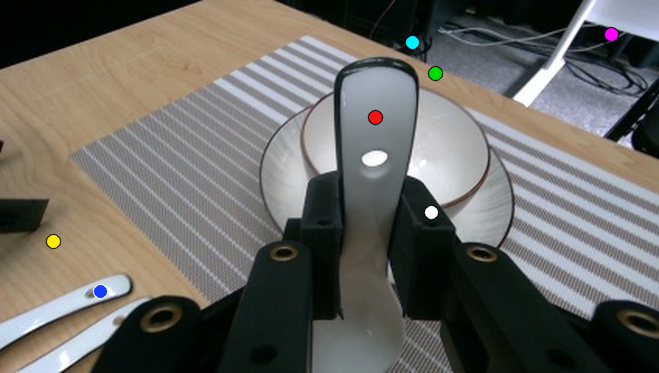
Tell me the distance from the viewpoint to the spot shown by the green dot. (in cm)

39 cm

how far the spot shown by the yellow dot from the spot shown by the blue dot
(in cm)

7 cm

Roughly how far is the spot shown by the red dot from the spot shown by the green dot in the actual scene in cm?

35 cm

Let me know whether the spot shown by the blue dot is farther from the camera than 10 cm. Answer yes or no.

Yes

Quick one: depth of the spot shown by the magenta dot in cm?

157 cm

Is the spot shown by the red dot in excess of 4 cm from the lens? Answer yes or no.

Yes

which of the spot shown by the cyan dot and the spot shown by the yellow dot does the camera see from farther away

The spot shown by the cyan dot

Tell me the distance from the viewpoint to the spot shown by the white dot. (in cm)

8 cm

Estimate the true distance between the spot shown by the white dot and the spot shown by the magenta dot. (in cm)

210 cm

